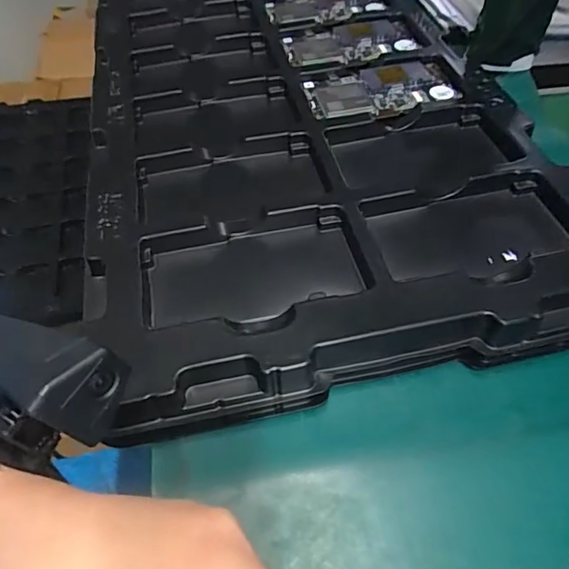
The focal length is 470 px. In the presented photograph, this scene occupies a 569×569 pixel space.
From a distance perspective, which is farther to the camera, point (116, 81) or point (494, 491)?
point (116, 81)

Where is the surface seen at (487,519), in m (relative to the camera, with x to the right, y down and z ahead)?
(0.096, 0.111, 0.225)

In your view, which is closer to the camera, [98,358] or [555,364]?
[98,358]

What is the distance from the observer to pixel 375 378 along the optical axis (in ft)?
0.894

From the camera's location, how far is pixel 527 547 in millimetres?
218

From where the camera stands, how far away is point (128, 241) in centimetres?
29.6

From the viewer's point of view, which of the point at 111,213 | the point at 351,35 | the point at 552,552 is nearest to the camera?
the point at 552,552

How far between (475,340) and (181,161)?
0.241 m

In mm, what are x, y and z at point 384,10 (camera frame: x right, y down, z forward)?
(104, -285, 491)

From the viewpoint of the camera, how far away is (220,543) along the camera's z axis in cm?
13.1

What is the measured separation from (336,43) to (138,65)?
19.1 cm

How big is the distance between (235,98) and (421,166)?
0.173 meters

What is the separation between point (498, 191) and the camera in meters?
0.336

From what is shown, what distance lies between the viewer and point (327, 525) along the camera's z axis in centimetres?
22.4

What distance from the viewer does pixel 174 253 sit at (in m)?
0.307

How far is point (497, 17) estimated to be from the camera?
0.416 meters

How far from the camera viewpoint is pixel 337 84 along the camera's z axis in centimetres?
41.8

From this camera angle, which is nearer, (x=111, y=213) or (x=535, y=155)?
(x=111, y=213)

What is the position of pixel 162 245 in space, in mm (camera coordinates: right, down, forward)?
(-78, -25, 302)

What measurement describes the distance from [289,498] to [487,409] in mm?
117

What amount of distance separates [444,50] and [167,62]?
0.264 meters

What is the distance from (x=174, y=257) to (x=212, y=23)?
0.341 metres

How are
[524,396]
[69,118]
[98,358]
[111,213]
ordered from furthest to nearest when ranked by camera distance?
[69,118] → [111,213] → [524,396] → [98,358]
